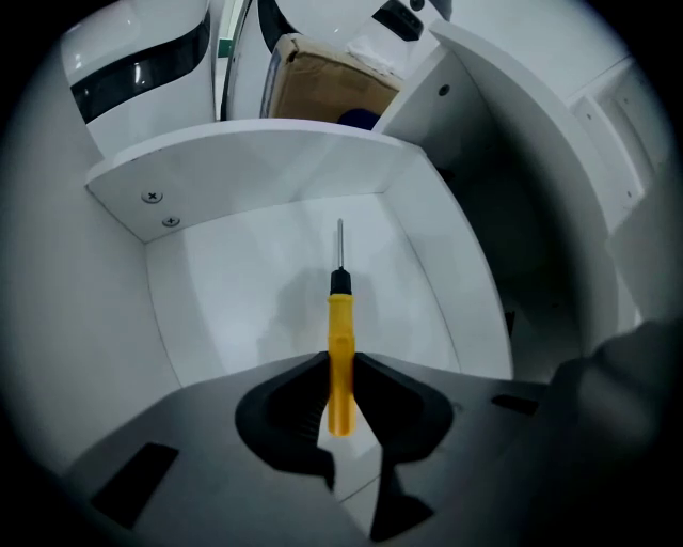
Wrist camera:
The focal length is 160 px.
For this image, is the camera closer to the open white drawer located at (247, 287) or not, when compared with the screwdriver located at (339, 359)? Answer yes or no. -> No.
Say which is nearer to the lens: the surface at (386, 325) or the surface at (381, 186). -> surface at (386, 325)
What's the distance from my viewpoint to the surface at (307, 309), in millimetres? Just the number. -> 138
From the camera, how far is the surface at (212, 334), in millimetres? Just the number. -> 105
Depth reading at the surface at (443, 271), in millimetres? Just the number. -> 179
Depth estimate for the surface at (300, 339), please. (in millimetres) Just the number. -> 130
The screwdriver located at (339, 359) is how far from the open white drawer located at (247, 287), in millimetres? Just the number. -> 92
